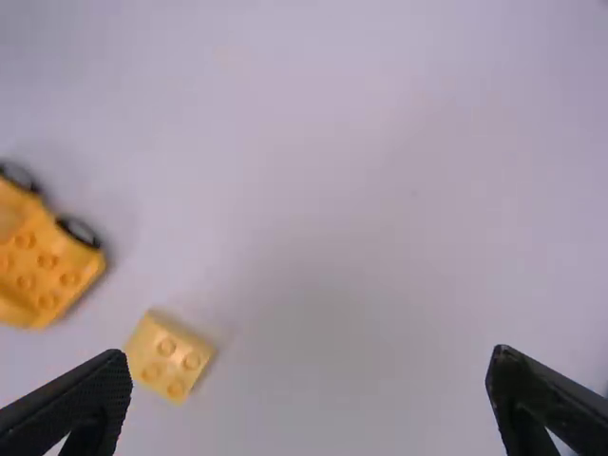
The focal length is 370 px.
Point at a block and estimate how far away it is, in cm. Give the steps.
Pixel: (169, 355)
Edges: (131, 335), (200, 377)
Size in pixels = √((200 − 131)² + (377 − 335)²) = 81 px
Physical size ≈ 4.5 cm
Distance = focal length × physical size ÷ size in pixels = 370 × 4.5 ÷ 81 = 20.6 cm
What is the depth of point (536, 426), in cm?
8.0
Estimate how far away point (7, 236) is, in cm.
19.6
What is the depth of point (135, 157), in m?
0.228
